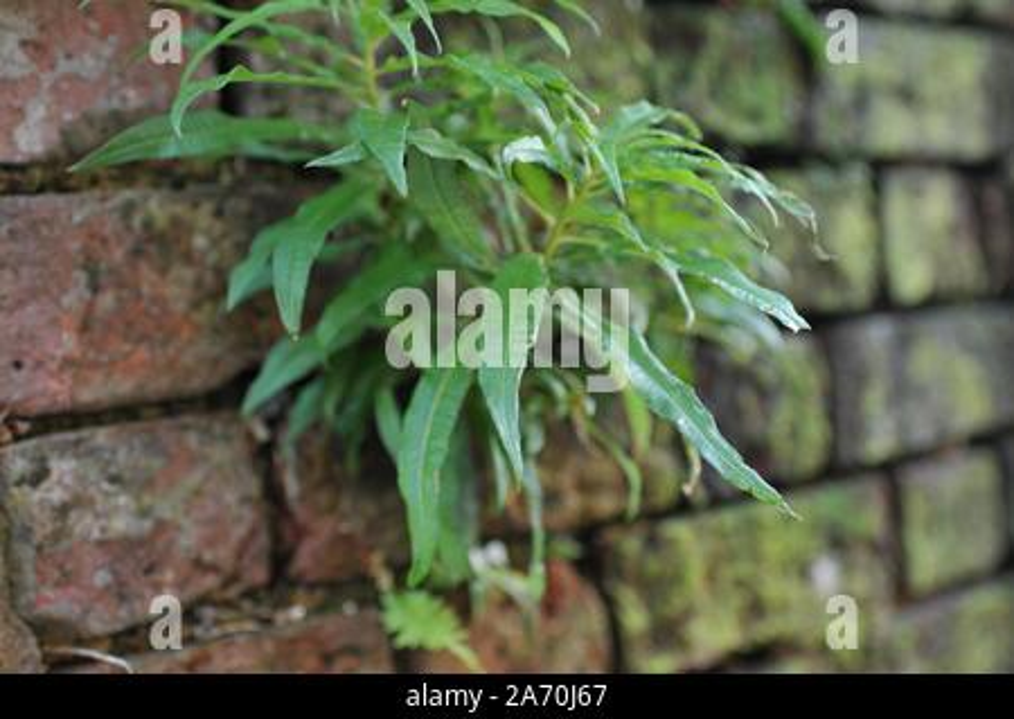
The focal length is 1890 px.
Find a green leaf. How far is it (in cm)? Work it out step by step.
Position in the image: (201, 140)
Edge pixels: (70, 167), (332, 131)
Apparent size = sqrt((332 - 70)^2 + (167 - 131)^2) = 264 px
Real size: about 13.9 cm
Distance from the camera = focal length * real size / apparent size = 1890 * 13.9 / 264 = 99.5 cm
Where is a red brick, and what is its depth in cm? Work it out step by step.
Position in the image: (280, 650)
Edge pixels: (77, 670), (386, 641)
Apparent size = sqrt((386 - 77)^2 + (670 - 641)^2) = 310 px
Real size: about 17.8 cm
Distance from the camera = focal length * real size / apparent size = 1890 * 17.8 / 310 = 108.5 cm
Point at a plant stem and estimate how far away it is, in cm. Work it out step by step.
Position in the image: (566, 219)
Edge pixels: (546, 258), (589, 176)
Apparent size = sqrt((589 - 546)^2 + (258 - 176)^2) = 93 px
Real size: about 4.9 cm
Distance from the camera = focal length * real size / apparent size = 1890 * 4.9 / 93 = 99.6 cm
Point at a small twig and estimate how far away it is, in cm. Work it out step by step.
Position in the image: (93, 657)
Edge pixels: (43, 650), (131, 668)
Apparent size = sqrt((131 - 43)^2 + (668 - 650)^2) = 90 px
Real size: about 4.8 cm
Distance from the camera = focal length * real size / apparent size = 1890 * 4.8 / 90 = 100.8 cm
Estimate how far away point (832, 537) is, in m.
1.351
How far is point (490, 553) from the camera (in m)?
1.150
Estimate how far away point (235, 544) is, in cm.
106.9
